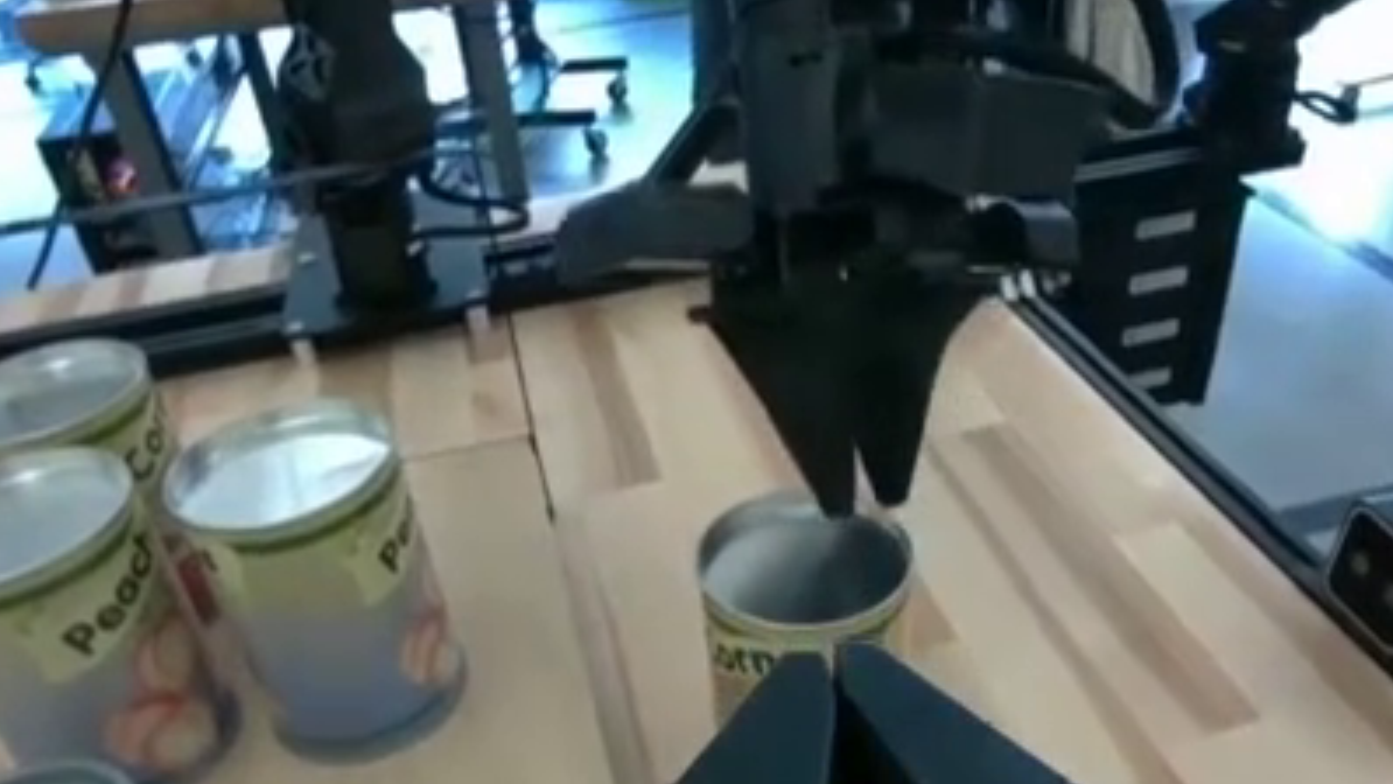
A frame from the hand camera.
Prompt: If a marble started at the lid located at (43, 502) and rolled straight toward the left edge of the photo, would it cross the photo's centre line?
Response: no

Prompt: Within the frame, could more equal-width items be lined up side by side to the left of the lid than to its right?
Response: no

